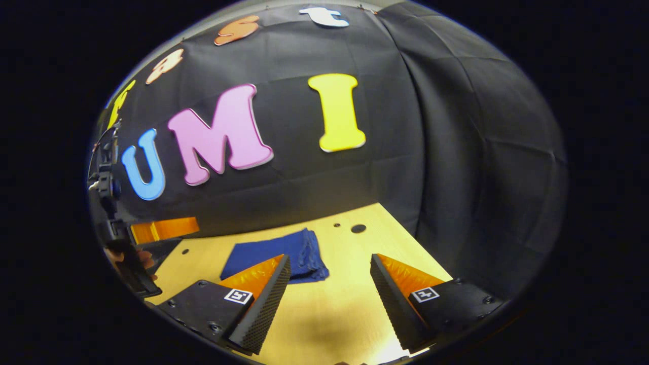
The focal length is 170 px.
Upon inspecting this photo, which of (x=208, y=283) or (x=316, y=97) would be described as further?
(x=316, y=97)

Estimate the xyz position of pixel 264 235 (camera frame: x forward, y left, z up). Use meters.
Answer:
(0.602, 0.248, -0.229)

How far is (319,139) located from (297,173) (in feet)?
0.484

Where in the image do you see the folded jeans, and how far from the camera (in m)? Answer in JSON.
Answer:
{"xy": [265, 253], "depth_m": 0.476}

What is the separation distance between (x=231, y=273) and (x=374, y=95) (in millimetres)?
849

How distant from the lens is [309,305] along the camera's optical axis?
285mm

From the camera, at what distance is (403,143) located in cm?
56.8

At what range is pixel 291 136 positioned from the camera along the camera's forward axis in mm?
484

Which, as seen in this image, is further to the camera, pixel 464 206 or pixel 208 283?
pixel 464 206

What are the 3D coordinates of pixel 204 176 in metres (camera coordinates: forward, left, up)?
(0.456, 0.429, 0.041)

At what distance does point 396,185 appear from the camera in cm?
63.8

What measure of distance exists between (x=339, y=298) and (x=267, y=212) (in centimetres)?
43.0

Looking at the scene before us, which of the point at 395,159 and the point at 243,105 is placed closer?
the point at 243,105

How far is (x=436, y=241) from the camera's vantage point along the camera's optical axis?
61.4 centimetres

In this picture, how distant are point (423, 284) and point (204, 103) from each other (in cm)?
69.8

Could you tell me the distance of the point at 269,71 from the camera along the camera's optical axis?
0.393 metres

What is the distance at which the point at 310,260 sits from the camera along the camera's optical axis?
1.295 feet

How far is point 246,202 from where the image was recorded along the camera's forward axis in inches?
21.45
